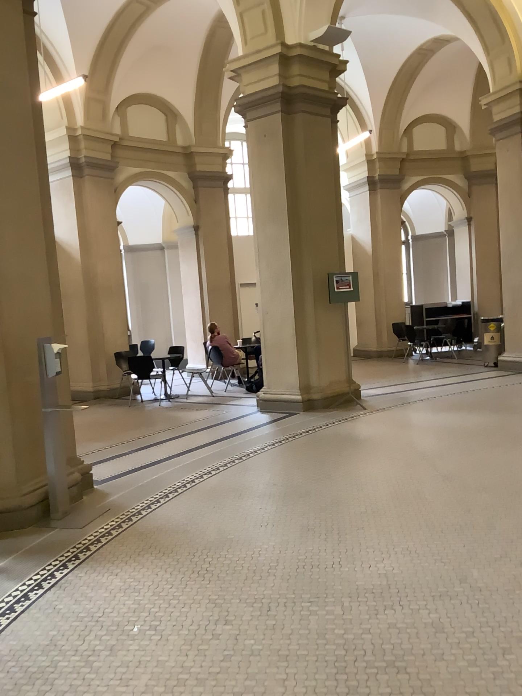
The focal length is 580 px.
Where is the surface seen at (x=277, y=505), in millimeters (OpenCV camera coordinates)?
(110, 1150, 4168)

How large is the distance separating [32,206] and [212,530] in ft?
8.98

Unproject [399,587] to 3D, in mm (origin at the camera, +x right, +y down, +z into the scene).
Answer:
(686, 1203, 2887)

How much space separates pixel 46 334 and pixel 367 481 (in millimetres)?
2726

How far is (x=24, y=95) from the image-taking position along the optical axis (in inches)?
173

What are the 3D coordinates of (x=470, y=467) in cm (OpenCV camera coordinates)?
(168, 98, 466)

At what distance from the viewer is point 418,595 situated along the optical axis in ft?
9.18

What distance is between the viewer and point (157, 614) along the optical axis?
110 inches

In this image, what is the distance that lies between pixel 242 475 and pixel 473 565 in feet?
7.48

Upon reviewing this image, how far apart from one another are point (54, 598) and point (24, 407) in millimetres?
1638

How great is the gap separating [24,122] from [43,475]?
2.65m

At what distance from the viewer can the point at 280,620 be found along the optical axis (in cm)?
268

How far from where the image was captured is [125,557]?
3.48 meters

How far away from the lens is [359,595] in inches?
112

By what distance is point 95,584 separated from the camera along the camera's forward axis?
3.16 m

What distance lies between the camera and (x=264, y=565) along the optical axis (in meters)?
3.24

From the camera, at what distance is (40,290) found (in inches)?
175
